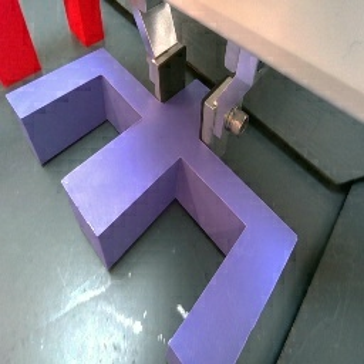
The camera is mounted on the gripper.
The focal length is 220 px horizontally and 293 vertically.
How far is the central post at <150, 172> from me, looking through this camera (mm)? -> 119 mm.
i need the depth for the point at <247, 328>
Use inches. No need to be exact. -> 3 in.
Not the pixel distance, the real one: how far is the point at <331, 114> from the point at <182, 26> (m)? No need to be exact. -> 0.13 m.
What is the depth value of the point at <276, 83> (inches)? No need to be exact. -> 7 in.
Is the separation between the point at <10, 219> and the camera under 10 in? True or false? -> True.
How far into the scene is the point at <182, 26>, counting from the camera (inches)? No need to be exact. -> 8 in.
